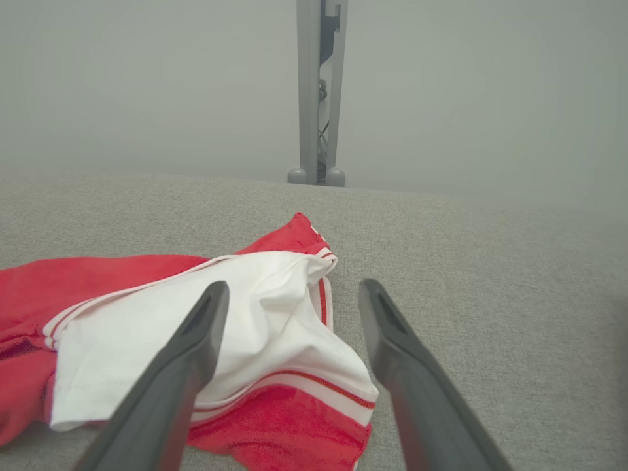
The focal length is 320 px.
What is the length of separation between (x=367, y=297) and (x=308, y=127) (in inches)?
22.03

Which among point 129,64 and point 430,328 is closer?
point 430,328

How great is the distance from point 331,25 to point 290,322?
521 mm

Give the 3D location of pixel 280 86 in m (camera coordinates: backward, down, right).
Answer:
(-0.570, -0.254, -0.058)

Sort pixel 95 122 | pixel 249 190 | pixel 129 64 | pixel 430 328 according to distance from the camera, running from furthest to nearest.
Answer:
pixel 95 122 → pixel 129 64 → pixel 249 190 → pixel 430 328

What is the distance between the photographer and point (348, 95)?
57.9 cm

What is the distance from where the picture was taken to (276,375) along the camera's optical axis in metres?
0.147

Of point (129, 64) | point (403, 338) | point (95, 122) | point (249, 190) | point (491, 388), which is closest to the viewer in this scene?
point (403, 338)

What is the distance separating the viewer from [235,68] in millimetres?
558

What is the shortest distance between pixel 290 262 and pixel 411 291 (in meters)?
0.112

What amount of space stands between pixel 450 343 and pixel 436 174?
1.622 ft

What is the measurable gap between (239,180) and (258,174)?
1.005 feet

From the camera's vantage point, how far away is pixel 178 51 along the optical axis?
0.548 meters

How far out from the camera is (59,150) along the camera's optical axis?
67.7 cm

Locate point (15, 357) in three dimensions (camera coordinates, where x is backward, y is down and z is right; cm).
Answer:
(-13.9, 5.9, -14.4)

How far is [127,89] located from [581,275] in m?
0.711

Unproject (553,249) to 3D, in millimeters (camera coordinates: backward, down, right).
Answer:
(-290, 13, 206)

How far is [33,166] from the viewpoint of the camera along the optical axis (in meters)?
0.703

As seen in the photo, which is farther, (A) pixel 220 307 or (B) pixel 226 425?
(B) pixel 226 425

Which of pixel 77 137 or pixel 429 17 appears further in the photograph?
pixel 77 137

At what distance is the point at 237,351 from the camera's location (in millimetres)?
129

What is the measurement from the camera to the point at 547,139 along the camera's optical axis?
573 millimetres

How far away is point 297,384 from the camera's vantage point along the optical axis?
149 millimetres
